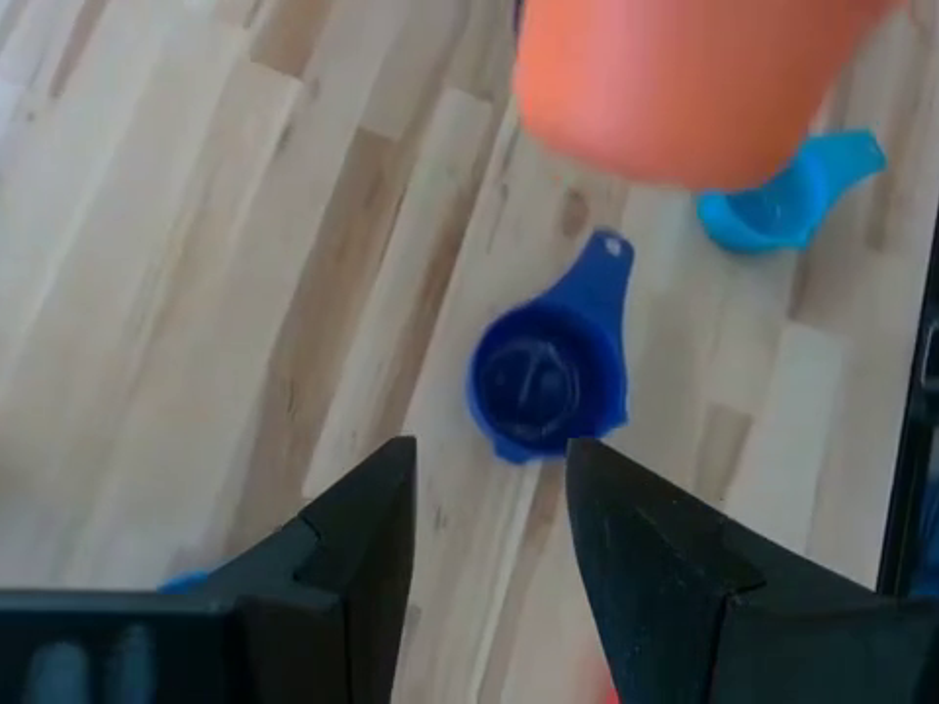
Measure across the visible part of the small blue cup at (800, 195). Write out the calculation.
Real size ≈ 12.3 cm
Opposite edges: (716, 240), (882, 153)
Size in pixels = √((882 - 716)² + (240 - 153)²) = 187 px
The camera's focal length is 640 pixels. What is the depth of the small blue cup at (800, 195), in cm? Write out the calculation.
Distance from the camera = focal length · real size / size in pixels = 640 · 12.3 / 187 = 42.1 cm
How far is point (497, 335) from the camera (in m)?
0.359
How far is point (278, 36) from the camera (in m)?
0.415
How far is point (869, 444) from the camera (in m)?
0.414
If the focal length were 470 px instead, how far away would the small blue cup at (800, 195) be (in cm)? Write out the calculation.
Distance from the camera = focal length · real size / size in pixels = 470 · 12.3 / 187 = 30.9 cm
